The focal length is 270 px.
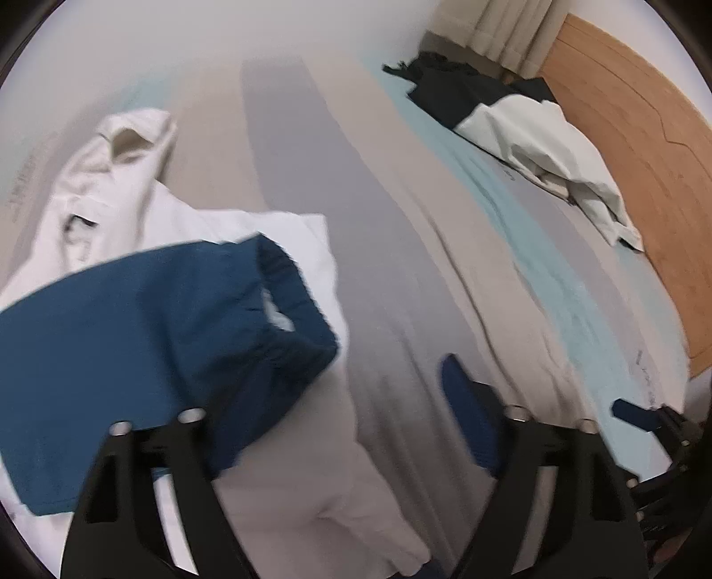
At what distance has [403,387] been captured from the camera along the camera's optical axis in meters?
0.203

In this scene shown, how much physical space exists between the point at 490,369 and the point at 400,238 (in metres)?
0.161

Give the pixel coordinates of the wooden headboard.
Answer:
(637, 147)

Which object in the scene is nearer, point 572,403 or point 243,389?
point 243,389

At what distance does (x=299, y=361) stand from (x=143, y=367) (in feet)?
0.300

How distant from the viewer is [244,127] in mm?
330

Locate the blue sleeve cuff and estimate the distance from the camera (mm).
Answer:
(285,312), 166 mm

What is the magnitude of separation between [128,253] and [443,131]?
1.809ft

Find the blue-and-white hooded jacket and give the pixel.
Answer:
[111, 321]

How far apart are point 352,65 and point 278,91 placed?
24.8cm

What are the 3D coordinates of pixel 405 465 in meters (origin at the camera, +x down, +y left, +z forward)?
(0.125, -0.037, 0.169)

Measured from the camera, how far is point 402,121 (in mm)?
427

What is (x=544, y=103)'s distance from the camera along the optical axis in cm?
47.7

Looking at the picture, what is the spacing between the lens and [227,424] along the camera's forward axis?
6.9 centimetres

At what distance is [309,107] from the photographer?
38.2 cm

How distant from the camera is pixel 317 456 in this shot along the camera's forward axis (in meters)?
0.140

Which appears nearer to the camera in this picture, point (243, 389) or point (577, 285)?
point (243, 389)

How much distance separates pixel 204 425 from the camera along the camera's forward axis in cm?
6.3

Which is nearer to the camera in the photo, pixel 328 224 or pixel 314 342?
pixel 314 342

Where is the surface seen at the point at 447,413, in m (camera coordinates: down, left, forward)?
(0.096, -0.075, 0.196)
